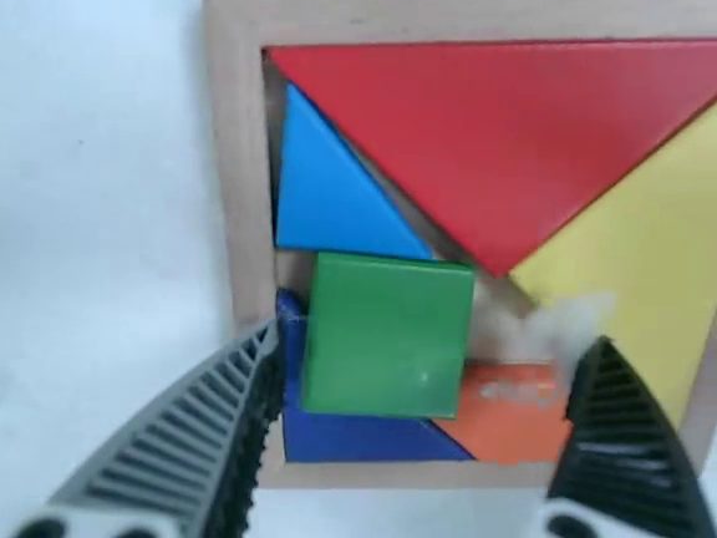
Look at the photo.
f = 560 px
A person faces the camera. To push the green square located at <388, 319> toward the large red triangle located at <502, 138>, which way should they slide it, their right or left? Left.
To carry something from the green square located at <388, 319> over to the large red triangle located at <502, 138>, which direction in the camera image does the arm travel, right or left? Right.
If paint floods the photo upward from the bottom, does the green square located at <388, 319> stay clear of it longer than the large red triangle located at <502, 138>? No.
